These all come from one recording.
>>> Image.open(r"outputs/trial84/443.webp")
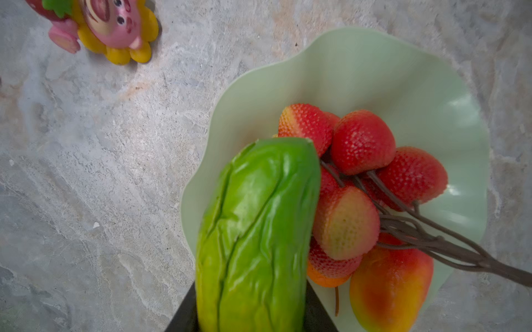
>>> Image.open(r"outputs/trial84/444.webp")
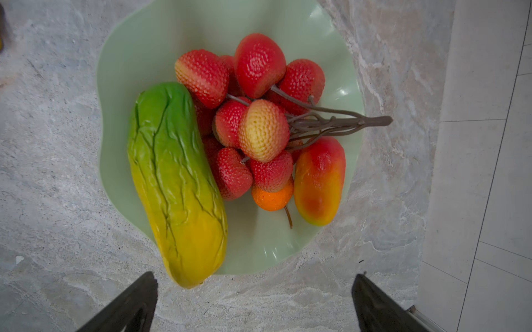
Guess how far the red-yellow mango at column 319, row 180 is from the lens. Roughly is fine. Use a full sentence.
The image puts the red-yellow mango at column 319, row 180 at a depth of 0.16 metres.
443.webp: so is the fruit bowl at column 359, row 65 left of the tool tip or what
Nope
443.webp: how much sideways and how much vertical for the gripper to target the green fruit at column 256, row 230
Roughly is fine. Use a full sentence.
The end effector points straight at the green fruit at column 256, row 230 after shifting 0.00 metres right and 0.05 metres up.
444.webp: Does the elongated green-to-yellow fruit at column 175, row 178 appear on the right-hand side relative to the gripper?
Nope
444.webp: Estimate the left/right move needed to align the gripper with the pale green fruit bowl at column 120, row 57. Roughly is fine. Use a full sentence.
Relative to the jaws, the side-to-side position of the pale green fruit bowl at column 120, row 57 is 0.08 metres left.
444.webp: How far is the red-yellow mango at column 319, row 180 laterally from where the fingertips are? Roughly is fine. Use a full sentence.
The off-center distance of the red-yellow mango at column 319, row 180 from the gripper centerline is 0.06 metres right.
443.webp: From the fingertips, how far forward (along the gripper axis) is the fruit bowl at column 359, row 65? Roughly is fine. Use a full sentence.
Ignoring sideways offset, the fruit bowl at column 359, row 65 is ahead of the fingertips along the approach axis by 0.08 metres.
